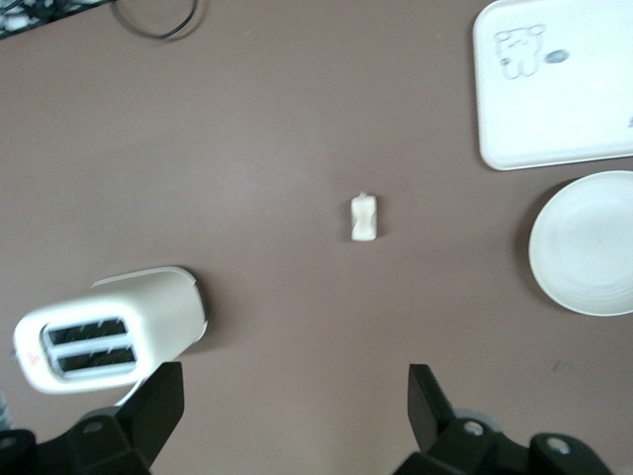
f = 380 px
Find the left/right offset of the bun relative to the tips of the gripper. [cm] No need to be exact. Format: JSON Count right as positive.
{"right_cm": 7}
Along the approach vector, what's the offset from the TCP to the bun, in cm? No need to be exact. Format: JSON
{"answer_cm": 39}
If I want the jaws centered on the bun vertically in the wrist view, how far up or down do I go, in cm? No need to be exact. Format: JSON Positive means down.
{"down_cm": -6}
